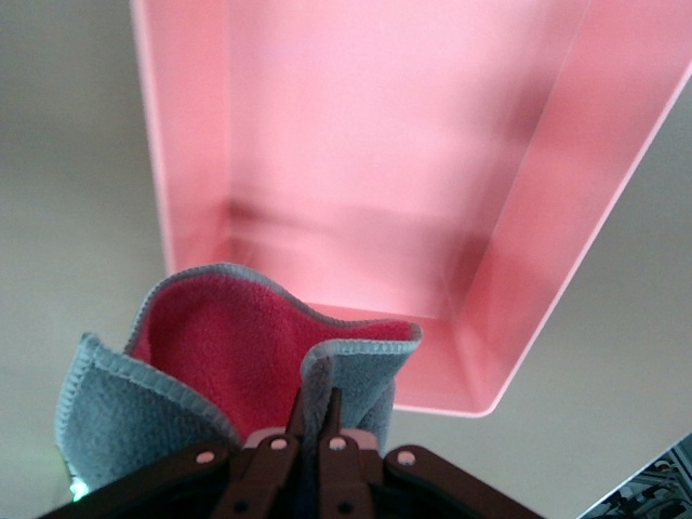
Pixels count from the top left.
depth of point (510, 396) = 473 mm
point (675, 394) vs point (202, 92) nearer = point (202, 92)
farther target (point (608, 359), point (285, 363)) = point (608, 359)
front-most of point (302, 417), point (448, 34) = point (302, 417)
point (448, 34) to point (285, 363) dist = 225 mm
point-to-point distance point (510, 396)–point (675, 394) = 182 mm
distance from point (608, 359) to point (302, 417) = 417 mm
